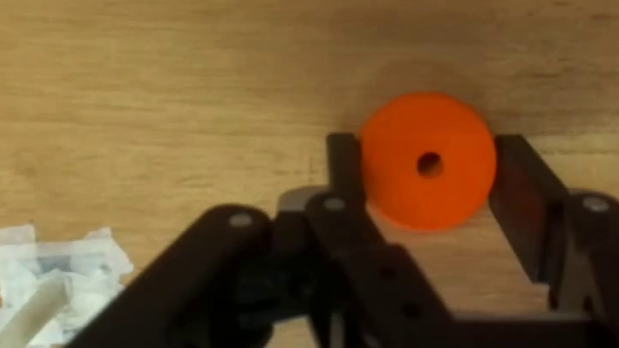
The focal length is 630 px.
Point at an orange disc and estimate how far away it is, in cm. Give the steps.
Position in the image: (428, 142)
Endpoints: (425, 93), (432, 230)
Size in pixels = sqrt((432 - 425)^2 + (230 - 93)^2) = 137 px
True size ≈ 3.5 cm
Depth = focal length * true size / size in pixels = 630 * 3.5 / 137 = 16.1 cm
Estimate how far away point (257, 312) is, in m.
0.12
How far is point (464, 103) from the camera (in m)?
0.17
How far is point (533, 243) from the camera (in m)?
0.14
